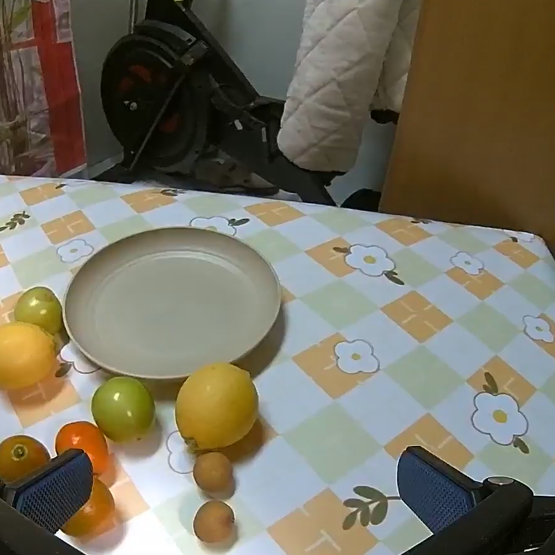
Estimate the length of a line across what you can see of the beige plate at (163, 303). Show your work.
True size ~ 19.7 cm
Edges: (70, 335), (271, 268)
Size in pixels = sqrt((271 - 70)**2 + (335 - 268)**2) = 212 px
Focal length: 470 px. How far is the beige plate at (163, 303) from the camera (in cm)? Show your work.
Depth = focal length * true size / size in pixels = 470 * 19.7 / 212 = 43.7 cm
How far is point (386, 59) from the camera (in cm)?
70.6
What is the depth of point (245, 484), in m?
0.329
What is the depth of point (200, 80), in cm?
115.4
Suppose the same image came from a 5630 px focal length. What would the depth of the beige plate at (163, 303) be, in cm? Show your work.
Depth = focal length * true size / size in pixels = 5630 * 19.7 / 212 = 523.2 cm
